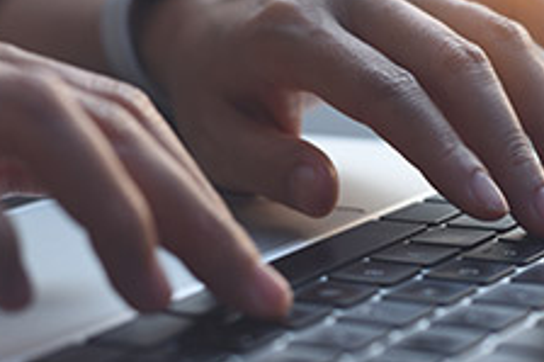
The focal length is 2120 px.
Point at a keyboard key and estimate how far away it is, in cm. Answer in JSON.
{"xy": [343, 249], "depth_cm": 71.8}
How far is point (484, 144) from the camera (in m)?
0.78
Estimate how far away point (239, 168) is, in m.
0.82
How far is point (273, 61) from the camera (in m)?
0.84
